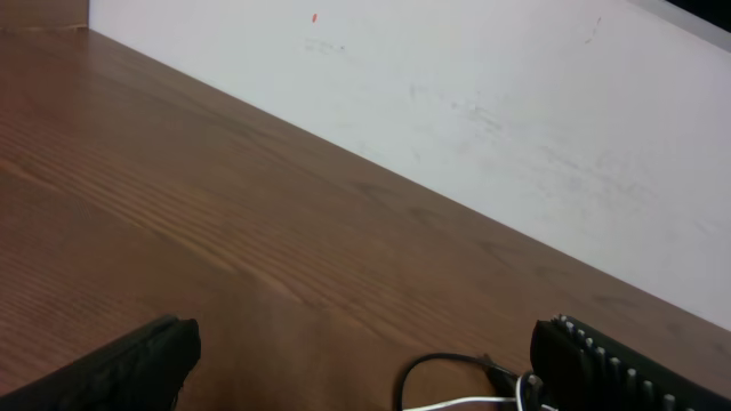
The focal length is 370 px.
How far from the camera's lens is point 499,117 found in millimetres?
564

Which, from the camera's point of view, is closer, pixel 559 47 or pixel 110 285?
pixel 110 285

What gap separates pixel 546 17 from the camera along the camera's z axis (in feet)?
1.634

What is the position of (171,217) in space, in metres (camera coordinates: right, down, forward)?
(-0.179, 0.010, 0.337)

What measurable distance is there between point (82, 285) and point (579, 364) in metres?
0.298

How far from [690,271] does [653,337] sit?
0.193 m

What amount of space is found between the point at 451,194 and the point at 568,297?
234 millimetres

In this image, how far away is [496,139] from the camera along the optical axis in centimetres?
58.0

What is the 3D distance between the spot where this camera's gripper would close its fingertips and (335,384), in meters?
0.199

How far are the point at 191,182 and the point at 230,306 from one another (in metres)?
0.166

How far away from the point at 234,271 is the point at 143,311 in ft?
0.249

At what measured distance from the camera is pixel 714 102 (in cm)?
51.0

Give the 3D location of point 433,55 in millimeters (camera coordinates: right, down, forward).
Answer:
(95, -221, 542)

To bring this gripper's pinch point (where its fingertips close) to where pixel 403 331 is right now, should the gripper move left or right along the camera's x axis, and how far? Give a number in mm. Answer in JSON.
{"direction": "right", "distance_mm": 33}

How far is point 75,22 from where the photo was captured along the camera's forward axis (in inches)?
22.82

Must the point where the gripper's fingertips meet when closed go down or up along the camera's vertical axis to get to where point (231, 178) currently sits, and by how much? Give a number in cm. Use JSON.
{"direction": "up", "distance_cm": 6.5}

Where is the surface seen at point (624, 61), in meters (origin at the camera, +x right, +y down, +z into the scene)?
(0.352, -0.200, 0.505)

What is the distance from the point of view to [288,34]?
564 millimetres

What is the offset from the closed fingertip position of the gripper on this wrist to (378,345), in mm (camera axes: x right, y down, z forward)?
(10, 84, 219)

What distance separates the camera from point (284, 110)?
0.619 meters

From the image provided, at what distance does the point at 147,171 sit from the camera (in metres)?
0.375

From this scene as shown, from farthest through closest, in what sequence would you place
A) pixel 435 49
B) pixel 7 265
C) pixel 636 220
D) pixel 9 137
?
pixel 636 220 → pixel 435 49 → pixel 9 137 → pixel 7 265

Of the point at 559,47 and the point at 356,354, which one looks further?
the point at 559,47

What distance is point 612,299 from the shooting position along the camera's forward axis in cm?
57.2

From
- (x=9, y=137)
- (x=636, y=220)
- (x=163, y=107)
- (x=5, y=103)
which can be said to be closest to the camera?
(x=9, y=137)

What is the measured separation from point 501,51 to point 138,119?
1.602 ft

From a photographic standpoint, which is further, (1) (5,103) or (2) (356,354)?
(1) (5,103)
